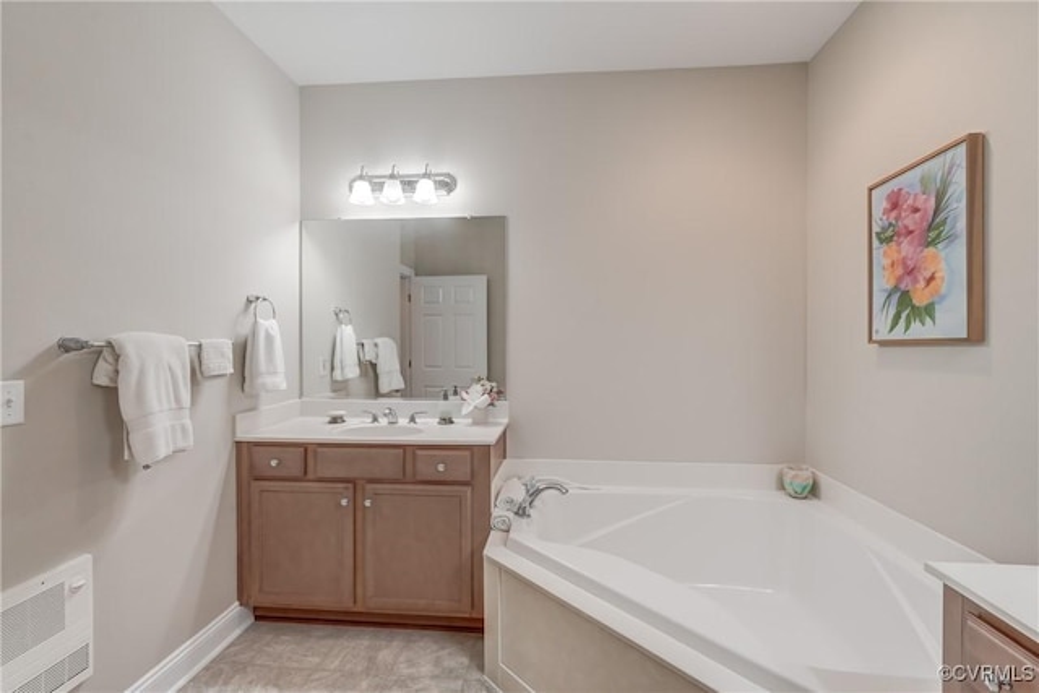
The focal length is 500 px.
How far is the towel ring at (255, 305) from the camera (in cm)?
240.0
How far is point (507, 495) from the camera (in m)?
2.32
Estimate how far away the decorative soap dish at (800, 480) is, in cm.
237.7
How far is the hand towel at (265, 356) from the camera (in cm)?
227.7
